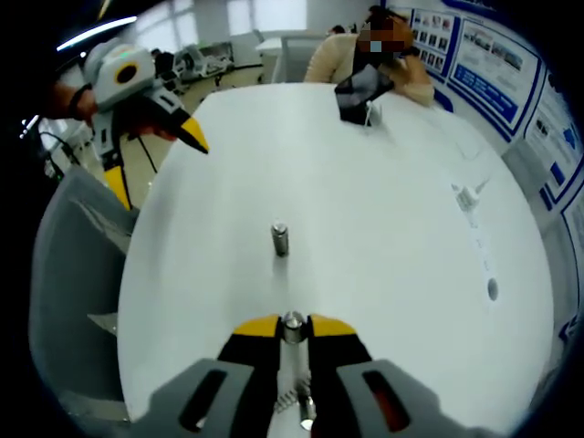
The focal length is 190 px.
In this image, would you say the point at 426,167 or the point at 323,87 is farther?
the point at 323,87

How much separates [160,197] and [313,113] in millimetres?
364

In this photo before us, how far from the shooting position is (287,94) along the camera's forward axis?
45.2cm

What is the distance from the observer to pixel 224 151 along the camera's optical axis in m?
0.32

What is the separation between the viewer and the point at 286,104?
0.41 m

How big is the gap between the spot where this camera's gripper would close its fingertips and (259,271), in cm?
9.4

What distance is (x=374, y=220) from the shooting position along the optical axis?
0.24 metres

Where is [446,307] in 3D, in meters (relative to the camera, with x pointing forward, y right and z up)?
(0.178, 0.201, -0.108)

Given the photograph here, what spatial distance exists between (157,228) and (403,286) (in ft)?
1.14

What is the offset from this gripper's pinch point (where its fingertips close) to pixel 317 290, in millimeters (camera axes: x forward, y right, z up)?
(73, 20, -8)

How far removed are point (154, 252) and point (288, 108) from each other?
41.5 centimetres

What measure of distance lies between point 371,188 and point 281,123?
0.760 feet

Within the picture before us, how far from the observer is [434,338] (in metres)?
0.16

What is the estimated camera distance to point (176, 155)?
1.047 ft

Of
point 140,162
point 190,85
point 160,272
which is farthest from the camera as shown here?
point 190,85

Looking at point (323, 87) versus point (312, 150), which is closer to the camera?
point (312, 150)

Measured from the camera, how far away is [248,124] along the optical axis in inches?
14.27

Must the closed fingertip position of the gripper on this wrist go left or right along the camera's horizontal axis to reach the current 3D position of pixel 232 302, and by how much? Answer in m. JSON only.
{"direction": "left", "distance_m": 0.072}

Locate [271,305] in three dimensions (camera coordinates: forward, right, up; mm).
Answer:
(190, -25, -84)

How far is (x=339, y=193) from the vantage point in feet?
0.87

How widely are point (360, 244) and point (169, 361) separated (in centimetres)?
27.9

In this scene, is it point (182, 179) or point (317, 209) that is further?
point (182, 179)

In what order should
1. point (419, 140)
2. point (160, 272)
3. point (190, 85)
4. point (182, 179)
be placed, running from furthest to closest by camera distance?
point (190, 85) > point (419, 140) > point (182, 179) > point (160, 272)

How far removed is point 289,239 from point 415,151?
33.7 cm

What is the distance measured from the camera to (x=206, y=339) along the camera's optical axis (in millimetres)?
166

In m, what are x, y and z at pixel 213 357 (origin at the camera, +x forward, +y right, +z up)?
(0.157, -0.087, -0.141)

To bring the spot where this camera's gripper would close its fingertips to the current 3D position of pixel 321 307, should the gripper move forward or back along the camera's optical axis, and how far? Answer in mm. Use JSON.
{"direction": "forward", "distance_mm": 63}
